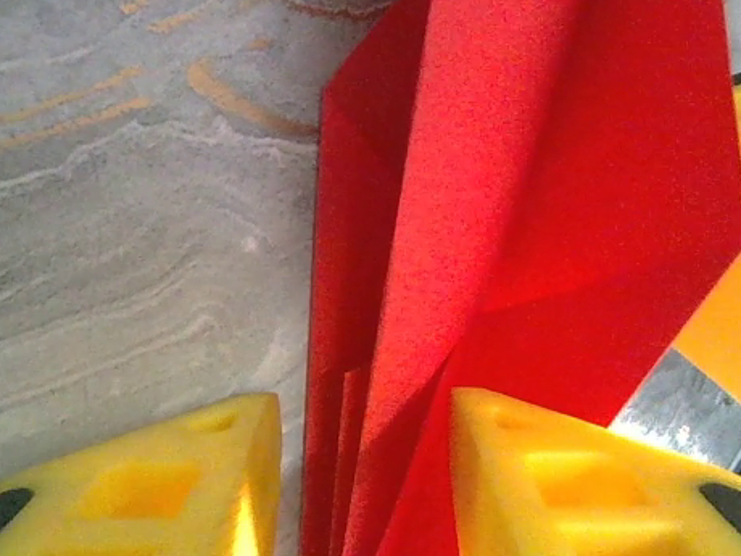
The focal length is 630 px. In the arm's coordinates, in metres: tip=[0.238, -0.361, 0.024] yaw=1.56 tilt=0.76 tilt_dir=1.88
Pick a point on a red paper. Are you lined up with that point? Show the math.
Red paper: at (561, 224)
Where the gripper would land if lowered straight down: (361, 424)
Error right in the image ≈ 0.034 m
Error up in the image ≈ 0.026 m
Image right, in the arm's axes = (cos(yaw), sin(yaw)) = (cos(1.56), sin(1.56)) = (0.011, 1.000)
Image up, in the arm's axes = (-sin(yaw), cos(yaw)) = (-1.000, 0.011)
Move = error right × image right + error up × image up = 0.034 × (0.011, 1.000) + 0.026 × (-1.000, 0.011) = (-0.026, 0.034) m
Goal = tip + move = (0.238, -0.361) + (-0.026, 0.034) = (0.212, -0.327) m
Length of the move = √((-0.026)² + 0.034²) = 0.043 m
Lined up (within 0.02 m)? 0.043 ≥ 0.02, so no
